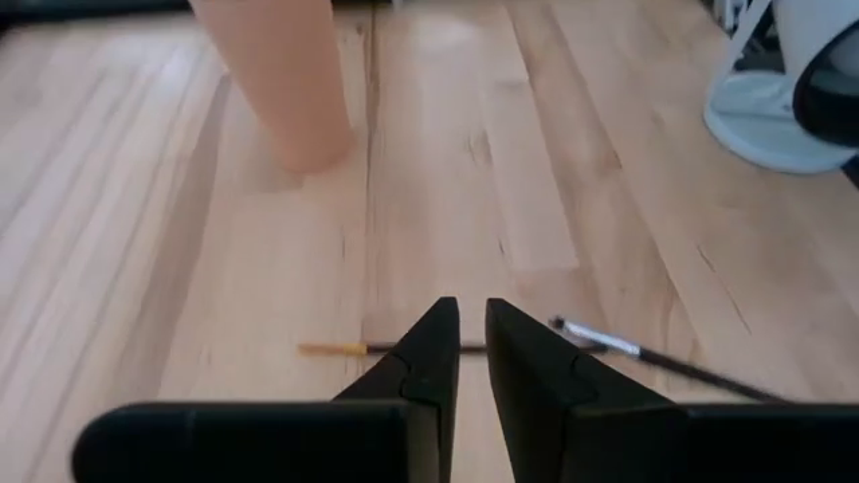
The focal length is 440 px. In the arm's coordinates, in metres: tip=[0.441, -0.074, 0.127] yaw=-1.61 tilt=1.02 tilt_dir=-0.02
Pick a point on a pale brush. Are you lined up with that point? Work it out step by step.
Pale brush: at (352, 350)
Spot straight below the gripper: (465, 451)
Error right in the picture ≈ -0.061 m
Error up in the picture ≈ 0.053 m
Picture right, in the arm's axes = (cos(yaw), sin(yaw)) = (cos(-1.61), sin(-1.61)) = (-0.039, -0.999)
Picture up, in the arm's axes = (-sin(yaw), cos(yaw)) = (0.999, -0.039)
Move = error right × picture right + error up × picture up = -0.061 × (-0.039, -0.999) + 0.053 × (0.999, -0.039) = (0.055, 0.059) m
Target = tip + move = (0.441, -0.074) + (0.055, 0.059) = (0.496, -0.015) m
Length of the move = √(0.055² + 0.059²) = 0.081 m
Lined up (within 0.02 m)? 0.081 ≥ 0.02, so no
